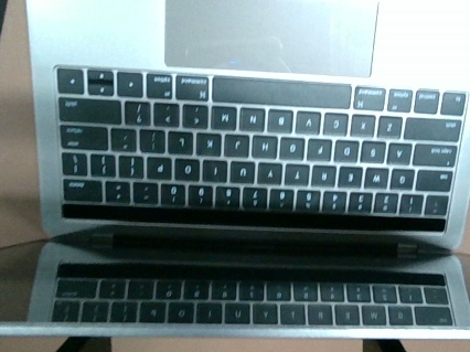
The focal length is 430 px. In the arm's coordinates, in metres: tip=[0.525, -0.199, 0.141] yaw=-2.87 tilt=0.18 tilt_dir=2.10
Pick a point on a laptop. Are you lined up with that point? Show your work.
Laptop: at (264, 113)
Going straight down, the gripper lands at: (239, 288)
Gap right in the image: about 0.017 m
Gap up in the image: about 0.060 m
Image right, in the arm's axes = (cos(yaw), sin(yaw)) = (cos(-2.87), sin(-2.87)) = (-0.963, -0.268)
Image up, in the arm's axes = (-sin(yaw), cos(yaw)) = (0.268, -0.963)
Move = gap right * image right + gap up * image up = 0.017 * (-0.963, -0.268) + 0.060 * (0.268, -0.963) = (0.000, -0.062) m
New position = tip + move = (0.525, -0.199) + (0.000, -0.062) = (0.525, -0.261) m
Length of the move = sqrt(0.000^2 + (-0.062)^2) = 0.062 m
Lined up (within 0.02 m)? 0.062 >= 0.02, so no
